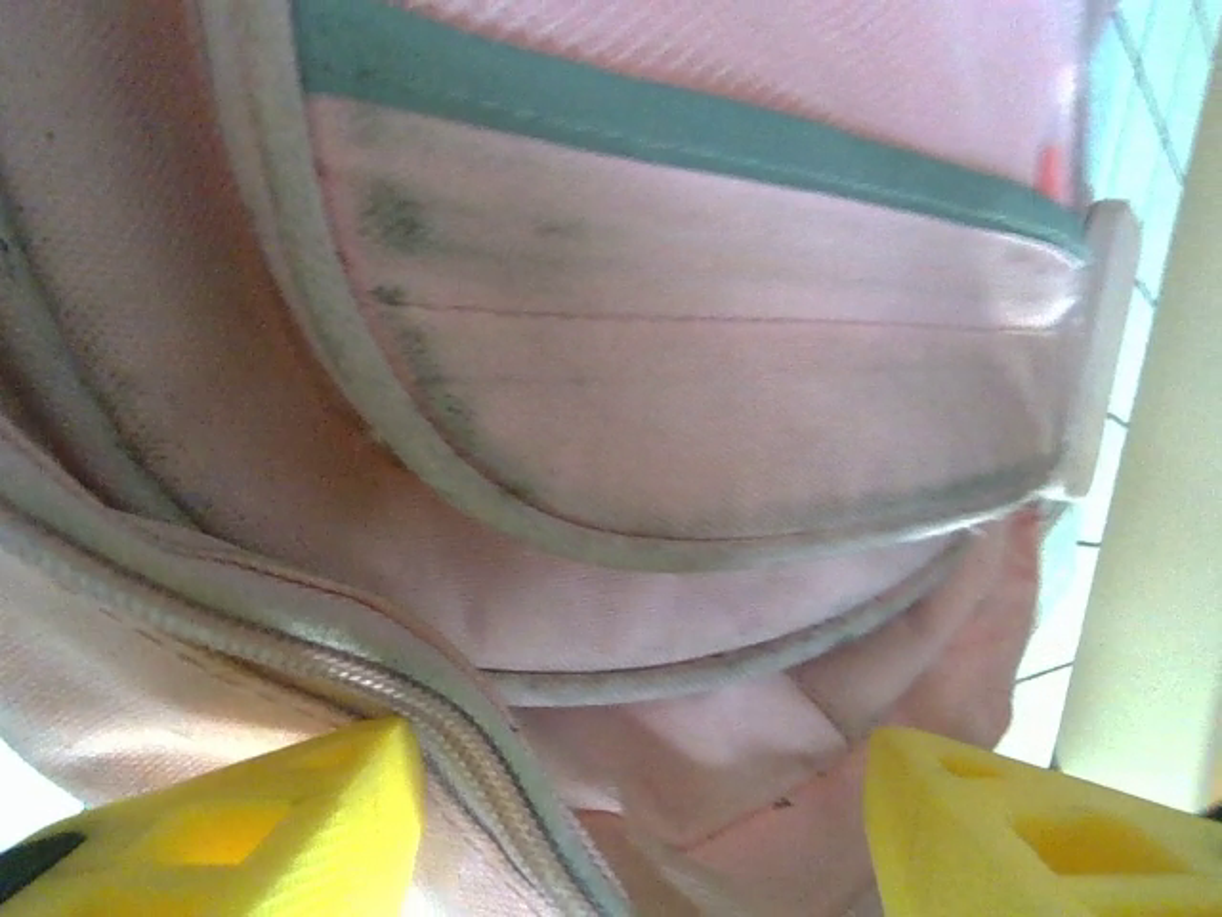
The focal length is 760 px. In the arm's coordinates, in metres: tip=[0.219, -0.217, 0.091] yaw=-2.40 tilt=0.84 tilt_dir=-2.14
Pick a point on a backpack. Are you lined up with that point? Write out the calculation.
Backpack: pixel (575, 386)
Where the gripper would land if lowered vertically: (495, 667)
Offset right in the picture: about 0.017 m
Offset up in the picture: about 0.039 m
Picture right, in the arm's axes = (cos(yaw), sin(yaw)) = (cos(-2.40), sin(-2.40)) = (-0.737, -0.675)
Picture up, in the arm's axes = (-sin(yaw), cos(yaw)) = (0.675, -0.737)
Move = offset right * picture right + offset up * picture up = 0.017 * (-0.737, -0.675) + 0.039 * (0.675, -0.737) = (0.014, -0.040) m
New position = tip + move = (0.219, -0.217) + (0.014, -0.040) = (0.233, -0.257) m
Distance to move = sqrt(0.014^2 + (-0.040)^2) = 0.042 m
Lined up (within 0.02 m)? 0.042 >= 0.02, so no
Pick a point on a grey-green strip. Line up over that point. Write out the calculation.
Grey-green strip: pixel (375, 52)
Where the gripper would land if lowered vertically: (495, 667)
Offset right in the picture: about -0.009 m
Offset up in the picture: about 0.080 m
Picture right, in the arm's axes = (cos(yaw), sin(yaw)) = (cos(-2.40), sin(-2.40)) = (-0.737, -0.675)
Picture up, in the arm's axes = (-sin(yaw), cos(yaw)) = (0.675, -0.737)
Move = offset right * picture right + offset up * picture up = -0.009 * (-0.737, -0.675) + 0.080 * (0.675, -0.737) = (0.061, -0.053) m
New position = tip + move = (0.219, -0.217) + (0.061, -0.053) = (0.280, -0.270) m
Distance to move = sqrt(0.061^2 + (-0.053)^2) = 0.081 m
Lined up to begin with (within 0.02 m)? 0.081 >= 0.02, so no
